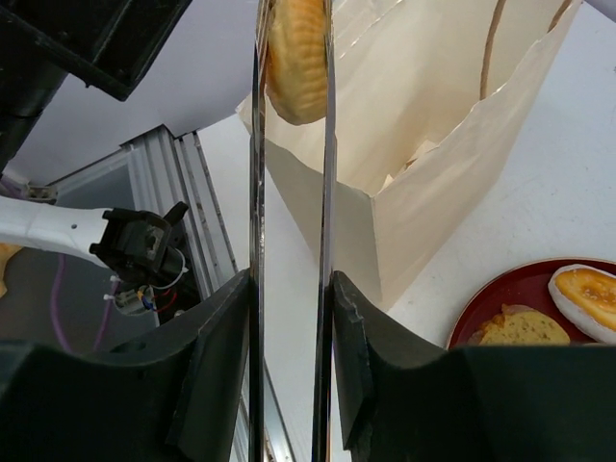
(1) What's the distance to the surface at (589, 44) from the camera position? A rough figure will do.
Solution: ~584 millimeters
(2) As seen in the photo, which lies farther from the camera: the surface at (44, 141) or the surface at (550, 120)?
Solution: The surface at (44, 141)
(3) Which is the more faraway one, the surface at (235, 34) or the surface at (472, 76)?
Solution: The surface at (235, 34)
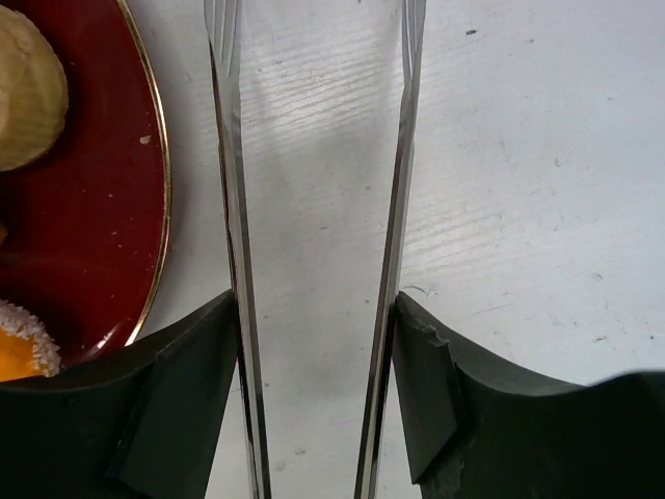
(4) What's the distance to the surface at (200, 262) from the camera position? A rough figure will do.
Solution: ~205 millimeters
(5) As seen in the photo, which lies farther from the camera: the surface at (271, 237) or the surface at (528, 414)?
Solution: The surface at (271, 237)
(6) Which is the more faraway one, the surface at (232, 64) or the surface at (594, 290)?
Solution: The surface at (594, 290)
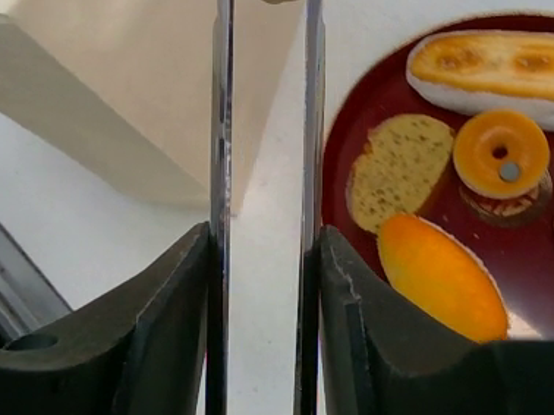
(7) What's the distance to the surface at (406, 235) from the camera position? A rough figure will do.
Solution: ~415 millimeters
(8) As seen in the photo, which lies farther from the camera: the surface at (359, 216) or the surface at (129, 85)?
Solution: The surface at (359, 216)
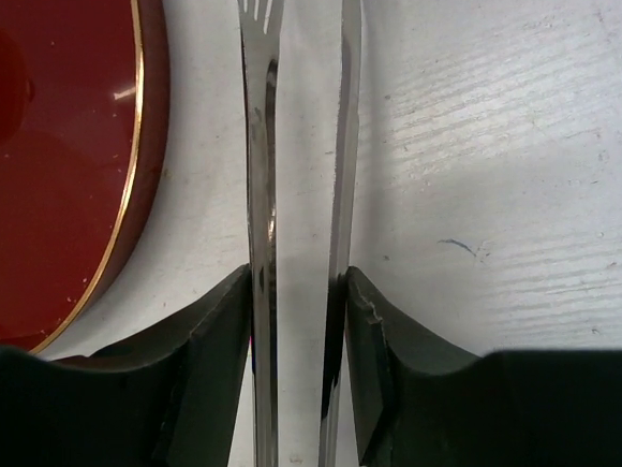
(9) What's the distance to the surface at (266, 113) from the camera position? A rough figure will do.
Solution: ~162 millimeters
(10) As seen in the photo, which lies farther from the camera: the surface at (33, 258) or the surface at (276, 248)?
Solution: The surface at (33, 258)
